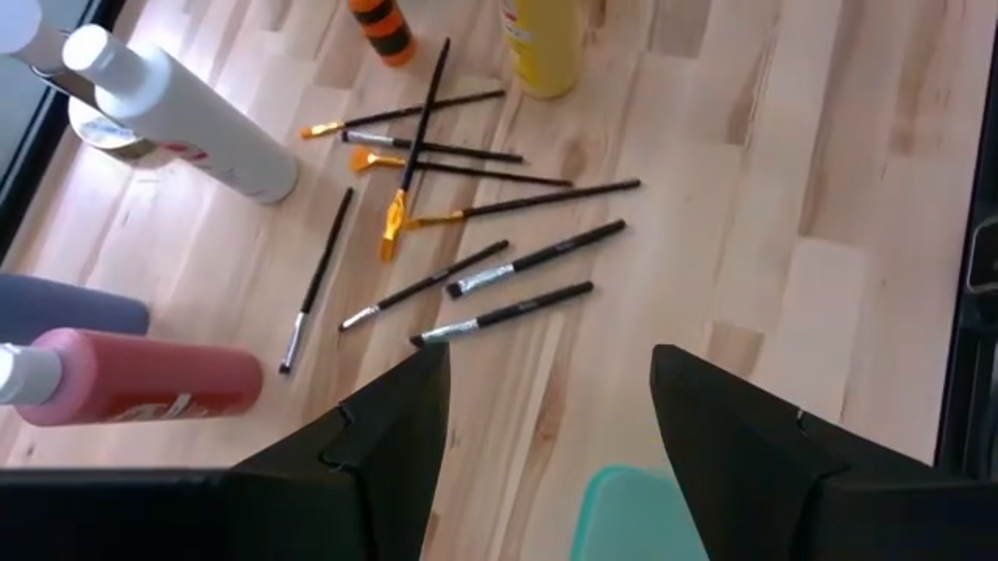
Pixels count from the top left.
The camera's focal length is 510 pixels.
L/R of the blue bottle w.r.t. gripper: Left
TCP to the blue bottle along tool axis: 210mm
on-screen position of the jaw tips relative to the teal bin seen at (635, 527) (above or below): Above
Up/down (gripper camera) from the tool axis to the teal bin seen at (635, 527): Down
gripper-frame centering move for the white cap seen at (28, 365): Left: 230mm, down: 59mm
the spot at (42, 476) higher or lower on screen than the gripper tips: Lower
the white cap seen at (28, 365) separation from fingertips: 261mm
